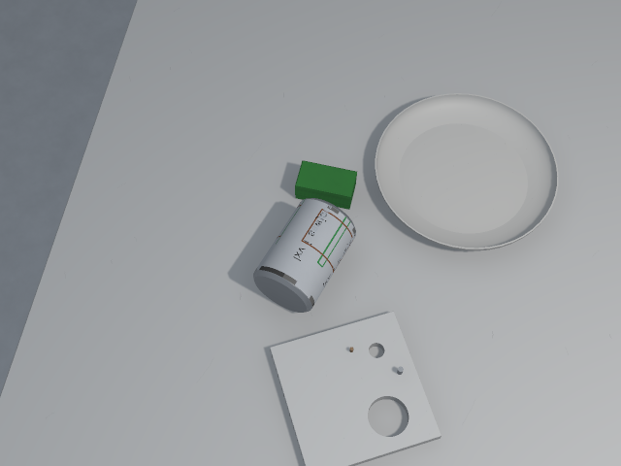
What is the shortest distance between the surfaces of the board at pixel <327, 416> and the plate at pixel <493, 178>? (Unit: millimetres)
94mm
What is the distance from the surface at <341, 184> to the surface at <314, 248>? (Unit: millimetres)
113mm
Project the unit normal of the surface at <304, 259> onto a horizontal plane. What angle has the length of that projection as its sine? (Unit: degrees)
16 deg
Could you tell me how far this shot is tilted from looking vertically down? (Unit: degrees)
27 deg
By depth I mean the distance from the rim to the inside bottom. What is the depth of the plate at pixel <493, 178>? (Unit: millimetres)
22mm
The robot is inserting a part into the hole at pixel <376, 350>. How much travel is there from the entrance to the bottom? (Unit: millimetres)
11mm
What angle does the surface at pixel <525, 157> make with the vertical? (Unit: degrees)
75 deg
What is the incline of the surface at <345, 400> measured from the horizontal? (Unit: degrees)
0 deg
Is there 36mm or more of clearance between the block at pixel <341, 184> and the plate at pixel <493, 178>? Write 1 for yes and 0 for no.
0
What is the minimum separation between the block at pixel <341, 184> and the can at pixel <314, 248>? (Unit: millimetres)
26mm
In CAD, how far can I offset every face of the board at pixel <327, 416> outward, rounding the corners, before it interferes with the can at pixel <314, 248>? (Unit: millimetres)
26mm
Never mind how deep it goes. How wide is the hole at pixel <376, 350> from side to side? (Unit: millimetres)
17mm
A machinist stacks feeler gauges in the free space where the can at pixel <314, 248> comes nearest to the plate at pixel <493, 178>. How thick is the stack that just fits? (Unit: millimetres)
56mm
